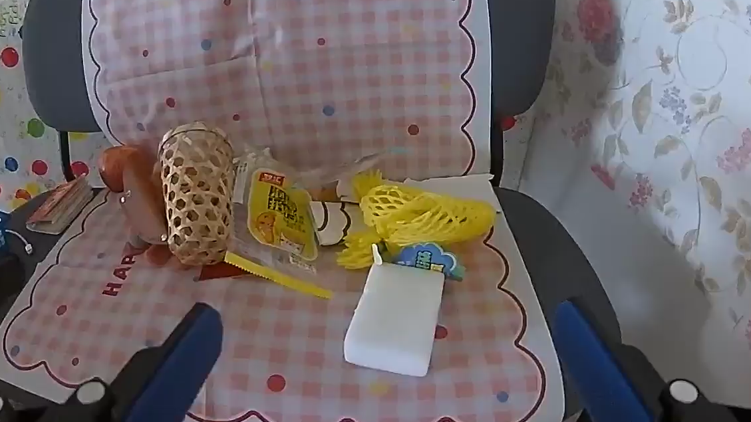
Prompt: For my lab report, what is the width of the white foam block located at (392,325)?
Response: 2.7in

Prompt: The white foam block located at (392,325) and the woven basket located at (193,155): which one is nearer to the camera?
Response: the white foam block

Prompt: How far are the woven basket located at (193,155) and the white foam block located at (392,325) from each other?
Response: 10.2in

